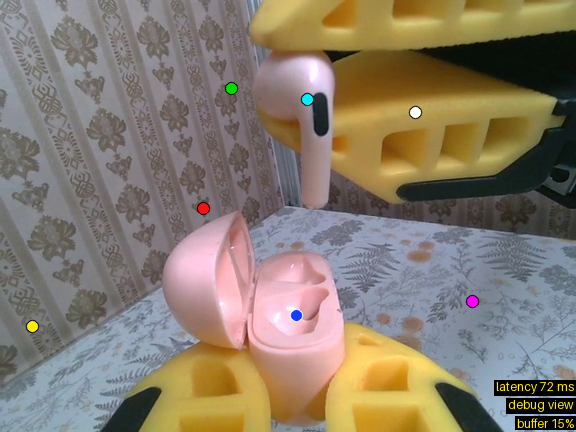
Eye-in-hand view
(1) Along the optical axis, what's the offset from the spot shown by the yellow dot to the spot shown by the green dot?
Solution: 26.5 centimeters
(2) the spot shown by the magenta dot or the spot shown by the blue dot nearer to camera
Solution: the spot shown by the blue dot
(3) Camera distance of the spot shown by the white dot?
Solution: 7.3 centimeters
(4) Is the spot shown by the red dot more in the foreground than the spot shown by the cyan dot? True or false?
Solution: false
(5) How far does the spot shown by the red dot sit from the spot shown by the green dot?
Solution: 28.2 centimeters
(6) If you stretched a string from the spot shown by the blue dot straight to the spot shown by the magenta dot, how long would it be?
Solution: 49.2 centimeters
